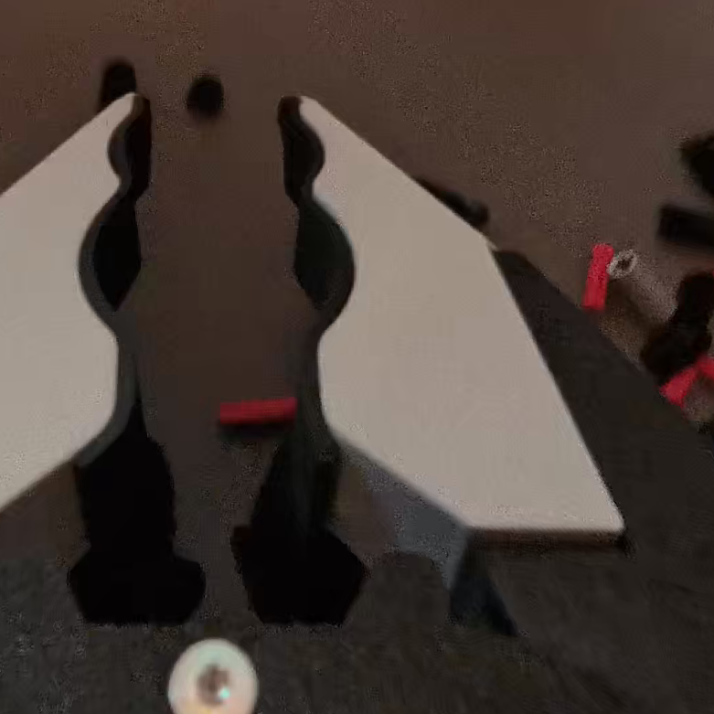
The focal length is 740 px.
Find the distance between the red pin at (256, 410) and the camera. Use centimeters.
about 16.4 cm

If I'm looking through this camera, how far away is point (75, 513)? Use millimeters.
about 72 mm

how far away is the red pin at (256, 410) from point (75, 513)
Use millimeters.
about 93 mm

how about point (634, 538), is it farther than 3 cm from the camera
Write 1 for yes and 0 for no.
1

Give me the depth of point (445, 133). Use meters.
about 0.176 m

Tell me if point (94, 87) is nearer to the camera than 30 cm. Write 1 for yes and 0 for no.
1

